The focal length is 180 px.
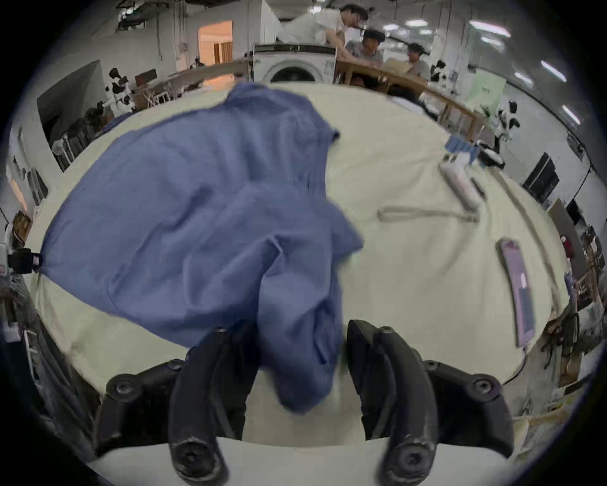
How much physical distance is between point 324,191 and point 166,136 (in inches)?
13.00

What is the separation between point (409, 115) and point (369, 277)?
674mm

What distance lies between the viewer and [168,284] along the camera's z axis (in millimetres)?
115

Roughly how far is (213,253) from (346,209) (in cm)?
12.4

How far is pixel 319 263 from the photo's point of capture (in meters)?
0.111

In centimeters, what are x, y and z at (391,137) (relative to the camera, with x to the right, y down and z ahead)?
(17.4, -20.9, 28.6)

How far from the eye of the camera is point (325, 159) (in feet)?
0.680

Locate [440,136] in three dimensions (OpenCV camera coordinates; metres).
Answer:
(0.434, -0.339, 0.391)

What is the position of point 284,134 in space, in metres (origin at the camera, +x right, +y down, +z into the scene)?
(-0.026, -0.148, 0.217)

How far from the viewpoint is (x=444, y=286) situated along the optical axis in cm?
12.7

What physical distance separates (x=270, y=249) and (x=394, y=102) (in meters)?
0.886

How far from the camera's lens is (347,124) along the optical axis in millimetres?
295

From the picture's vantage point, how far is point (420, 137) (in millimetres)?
324

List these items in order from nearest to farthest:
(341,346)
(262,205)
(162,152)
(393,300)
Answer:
(341,346) < (393,300) < (262,205) < (162,152)

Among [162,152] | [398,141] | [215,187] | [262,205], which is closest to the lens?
[262,205]

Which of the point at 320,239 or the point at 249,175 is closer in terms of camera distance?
the point at 320,239

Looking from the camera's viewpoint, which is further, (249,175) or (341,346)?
(249,175)

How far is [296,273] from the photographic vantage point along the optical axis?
0.356 ft

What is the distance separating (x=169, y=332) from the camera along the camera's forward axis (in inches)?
3.89

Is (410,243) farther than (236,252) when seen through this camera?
Yes

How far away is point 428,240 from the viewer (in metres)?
0.153

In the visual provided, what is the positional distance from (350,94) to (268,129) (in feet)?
1.798

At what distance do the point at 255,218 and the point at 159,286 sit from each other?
0.100 meters
